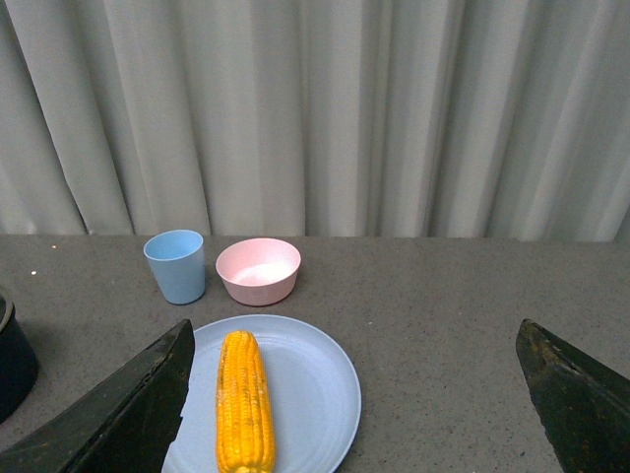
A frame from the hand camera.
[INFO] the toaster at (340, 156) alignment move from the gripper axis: not found
